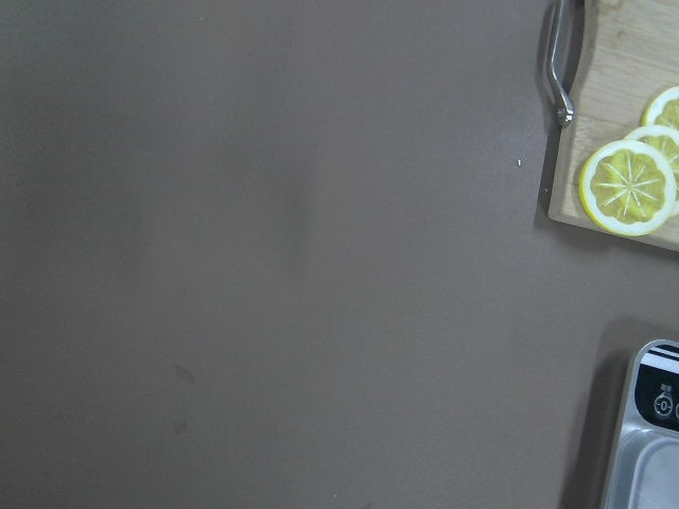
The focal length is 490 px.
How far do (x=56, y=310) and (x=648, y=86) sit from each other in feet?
1.240

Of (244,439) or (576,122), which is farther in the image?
(576,122)

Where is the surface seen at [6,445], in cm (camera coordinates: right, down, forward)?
(-17.7, 10.0, 26.1)

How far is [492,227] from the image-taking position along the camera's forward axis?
30.5 cm

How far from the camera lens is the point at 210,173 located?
28.6 cm

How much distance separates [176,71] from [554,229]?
24.9 centimetres

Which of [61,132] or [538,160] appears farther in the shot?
[538,160]

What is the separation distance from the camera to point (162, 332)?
0.904 feet

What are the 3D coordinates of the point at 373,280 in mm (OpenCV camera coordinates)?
(20, 14, 293)

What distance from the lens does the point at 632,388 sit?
286 millimetres

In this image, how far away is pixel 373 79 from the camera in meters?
0.303

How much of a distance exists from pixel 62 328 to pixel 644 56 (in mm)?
386

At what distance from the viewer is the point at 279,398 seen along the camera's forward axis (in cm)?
28.1

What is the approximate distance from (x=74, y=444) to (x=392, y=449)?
0.574ft

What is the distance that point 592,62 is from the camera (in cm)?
30.6

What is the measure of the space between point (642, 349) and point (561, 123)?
0.145 m

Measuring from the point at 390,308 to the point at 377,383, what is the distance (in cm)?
4.5

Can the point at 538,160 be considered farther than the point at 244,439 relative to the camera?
Yes

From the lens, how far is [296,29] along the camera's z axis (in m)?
0.299

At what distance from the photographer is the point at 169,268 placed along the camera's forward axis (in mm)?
279

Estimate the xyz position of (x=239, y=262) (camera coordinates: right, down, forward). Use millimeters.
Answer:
(-58, 3, 284)
